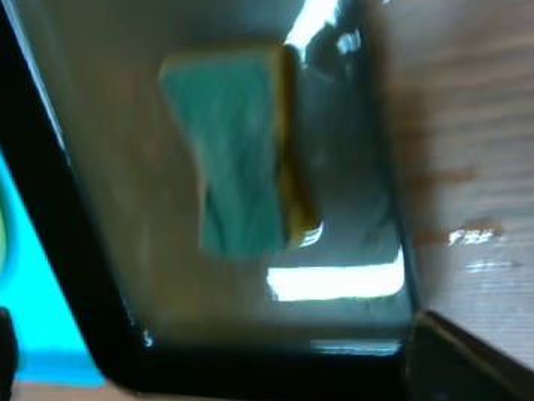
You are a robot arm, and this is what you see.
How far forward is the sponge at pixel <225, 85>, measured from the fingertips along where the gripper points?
approximately 128 mm
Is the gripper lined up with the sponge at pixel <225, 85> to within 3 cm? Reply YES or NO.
YES
